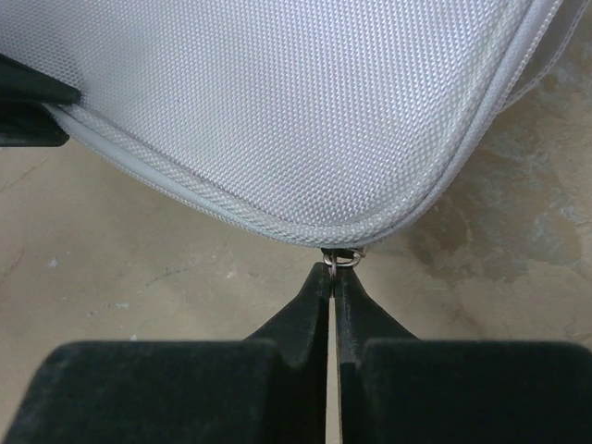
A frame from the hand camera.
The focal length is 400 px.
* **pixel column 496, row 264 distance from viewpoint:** 18.7 centimeters
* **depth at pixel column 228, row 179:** 13.5 centimeters
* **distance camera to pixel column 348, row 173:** 12.4 centimeters
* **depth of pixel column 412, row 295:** 20.0 centimeters
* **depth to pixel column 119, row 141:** 14.5 centimeters
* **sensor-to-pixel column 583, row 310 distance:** 17.6 centimeters
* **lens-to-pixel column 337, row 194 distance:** 12.4 centimeters
